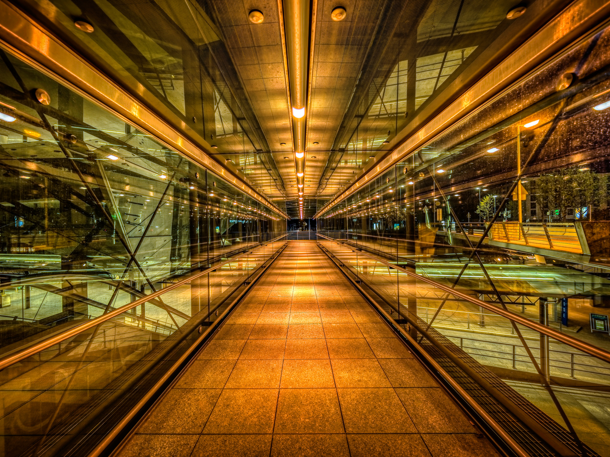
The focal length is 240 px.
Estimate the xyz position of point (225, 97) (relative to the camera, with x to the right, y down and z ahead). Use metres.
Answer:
(-1.04, -1.70, 3.07)

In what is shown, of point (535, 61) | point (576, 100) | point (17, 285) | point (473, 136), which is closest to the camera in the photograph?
point (535, 61)

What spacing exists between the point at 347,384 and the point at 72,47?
2.88m

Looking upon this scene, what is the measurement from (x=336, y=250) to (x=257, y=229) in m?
3.36

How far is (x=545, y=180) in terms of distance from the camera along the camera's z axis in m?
8.05

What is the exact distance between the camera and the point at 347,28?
2.03m

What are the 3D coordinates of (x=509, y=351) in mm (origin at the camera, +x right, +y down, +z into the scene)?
(7413, 4453, 8703)

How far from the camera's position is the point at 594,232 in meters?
6.38

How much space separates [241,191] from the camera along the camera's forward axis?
5.80 meters

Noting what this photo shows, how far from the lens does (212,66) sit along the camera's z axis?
245cm

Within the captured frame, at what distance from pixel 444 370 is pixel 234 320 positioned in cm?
241

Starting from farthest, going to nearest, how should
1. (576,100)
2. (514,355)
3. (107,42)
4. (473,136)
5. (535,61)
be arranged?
1. (514,355)
2. (576,100)
3. (473,136)
4. (107,42)
5. (535,61)

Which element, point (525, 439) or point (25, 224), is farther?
point (25, 224)

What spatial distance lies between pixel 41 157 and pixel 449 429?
771 centimetres

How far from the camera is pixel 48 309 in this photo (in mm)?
4842

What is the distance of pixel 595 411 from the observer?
229 inches

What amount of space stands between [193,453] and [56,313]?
549 cm

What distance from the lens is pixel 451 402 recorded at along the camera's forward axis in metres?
1.67

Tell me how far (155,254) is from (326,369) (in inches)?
345

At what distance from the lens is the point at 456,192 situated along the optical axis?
39.7ft

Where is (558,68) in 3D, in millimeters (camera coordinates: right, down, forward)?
(2564, -1625, 2436)

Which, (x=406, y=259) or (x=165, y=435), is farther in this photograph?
(x=406, y=259)

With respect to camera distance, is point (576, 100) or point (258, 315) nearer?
point (258, 315)
